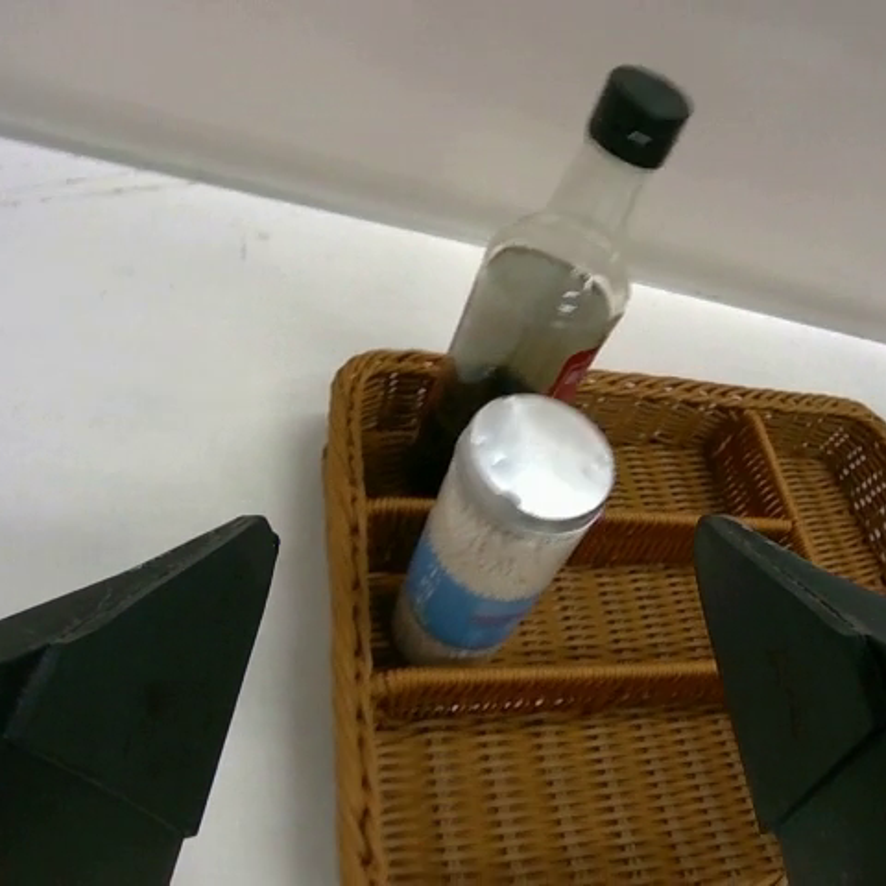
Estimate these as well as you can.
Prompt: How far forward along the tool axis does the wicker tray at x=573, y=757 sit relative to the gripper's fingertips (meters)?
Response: 0.027

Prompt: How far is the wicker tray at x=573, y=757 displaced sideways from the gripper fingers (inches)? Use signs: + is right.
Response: 1.5

